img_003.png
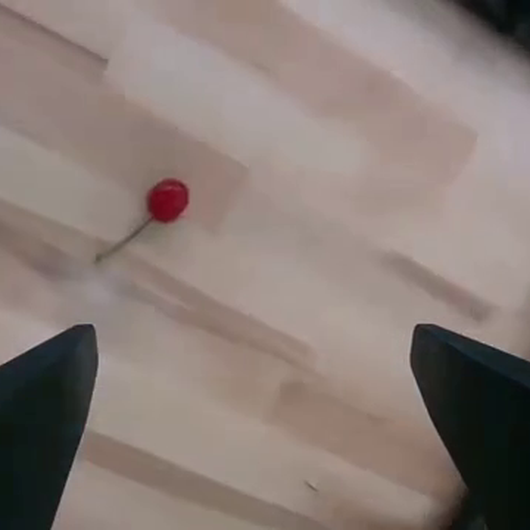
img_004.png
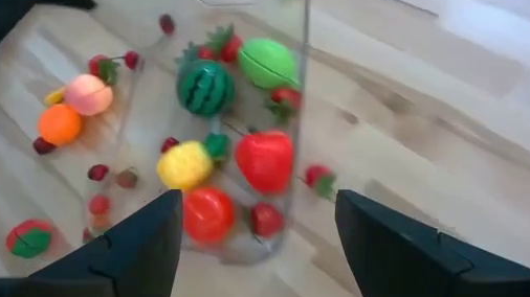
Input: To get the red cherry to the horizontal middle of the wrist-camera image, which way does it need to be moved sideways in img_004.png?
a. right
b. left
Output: a.
